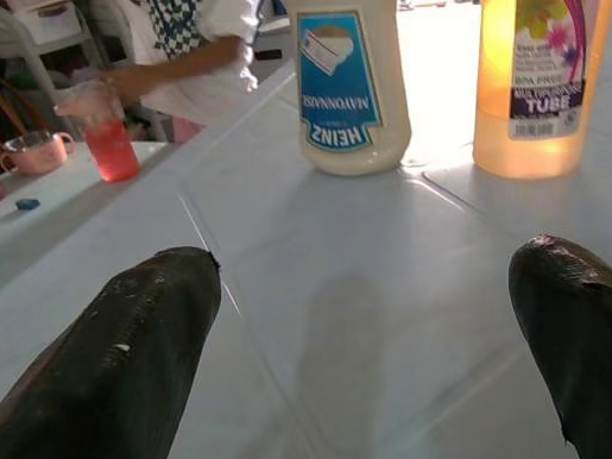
(1) Check whether the distance from the camera to the squeeze bottle at 543,58 exceeds 50 centimeters.
[A] No
[B] Yes
Solution: A
(2) Say how far the squeeze bottle at 543,58 is from the spot at pixel 344,88.
[A] 9.0 centimeters
[B] 4.1 centimeters
Solution: A
(3) How long would a straight line from the mayonnaise bottle at 346,69 to the spot at pixel 443,105 be?
[A] 43.2 centimeters
[B] 23.5 centimeters
[C] 12.8 centimeters
Solution: C
